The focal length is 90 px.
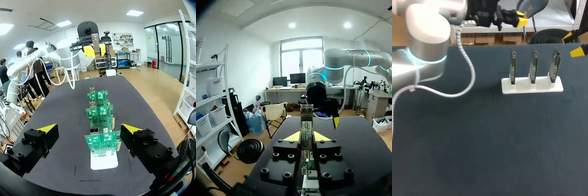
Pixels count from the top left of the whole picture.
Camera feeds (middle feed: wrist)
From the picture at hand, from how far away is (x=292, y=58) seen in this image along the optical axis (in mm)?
3047

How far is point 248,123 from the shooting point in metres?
1.660

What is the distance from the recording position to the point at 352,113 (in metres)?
2.139

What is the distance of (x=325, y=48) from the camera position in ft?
8.267

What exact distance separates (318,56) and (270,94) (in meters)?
2.238

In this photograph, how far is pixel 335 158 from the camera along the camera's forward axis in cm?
5.7

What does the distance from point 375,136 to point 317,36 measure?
3263 mm

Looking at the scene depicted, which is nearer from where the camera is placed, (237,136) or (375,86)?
(237,136)

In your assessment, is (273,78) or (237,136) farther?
(273,78)

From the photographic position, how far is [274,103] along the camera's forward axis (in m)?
3.348

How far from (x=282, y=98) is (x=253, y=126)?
72.11 inches

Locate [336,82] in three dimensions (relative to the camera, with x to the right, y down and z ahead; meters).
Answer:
(0.211, -0.080, 0.383)

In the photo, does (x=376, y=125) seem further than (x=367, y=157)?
Yes

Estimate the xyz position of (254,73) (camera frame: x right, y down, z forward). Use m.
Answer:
(-1.225, -0.758, 2.361)

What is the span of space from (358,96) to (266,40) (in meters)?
3.769

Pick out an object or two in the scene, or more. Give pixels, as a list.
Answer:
- slim metal optical module (306,122)

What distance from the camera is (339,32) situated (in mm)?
1856

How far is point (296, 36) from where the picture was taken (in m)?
2.504
